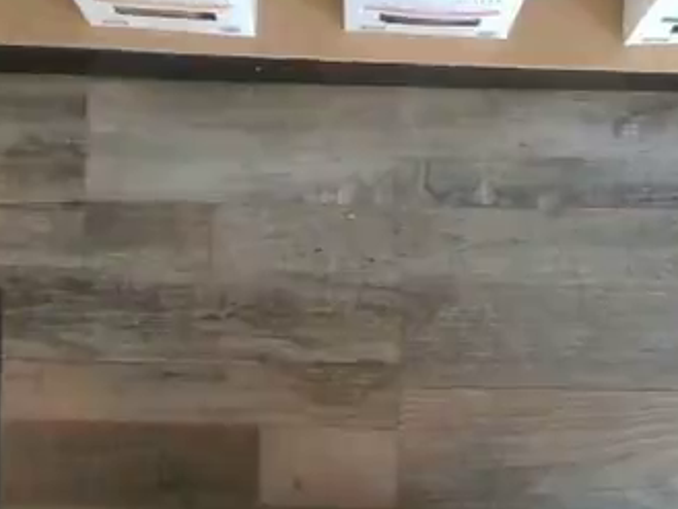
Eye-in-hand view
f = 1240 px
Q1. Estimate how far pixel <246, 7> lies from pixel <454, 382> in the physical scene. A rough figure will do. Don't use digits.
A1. Thirteen inches.

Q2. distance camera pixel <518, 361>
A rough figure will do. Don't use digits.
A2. Thirty-eight inches.

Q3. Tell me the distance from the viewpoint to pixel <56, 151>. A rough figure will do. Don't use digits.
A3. Thirty-nine inches.

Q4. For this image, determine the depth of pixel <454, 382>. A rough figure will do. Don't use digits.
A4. Thirty-eight inches.

